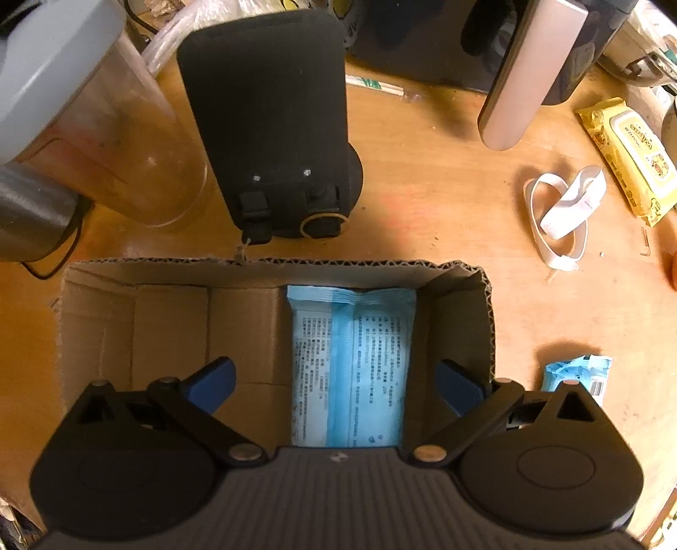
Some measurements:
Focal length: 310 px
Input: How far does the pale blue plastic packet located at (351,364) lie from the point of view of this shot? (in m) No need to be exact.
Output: 0.17 m.
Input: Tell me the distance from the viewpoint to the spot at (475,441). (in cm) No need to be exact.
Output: 6 cm.
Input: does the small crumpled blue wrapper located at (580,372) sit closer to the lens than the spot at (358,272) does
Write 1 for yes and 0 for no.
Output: 0
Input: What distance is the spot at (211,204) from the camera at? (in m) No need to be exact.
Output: 0.22 m.
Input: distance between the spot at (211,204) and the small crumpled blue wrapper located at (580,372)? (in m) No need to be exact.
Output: 0.31 m.
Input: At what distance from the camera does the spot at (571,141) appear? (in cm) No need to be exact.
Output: 22 cm.
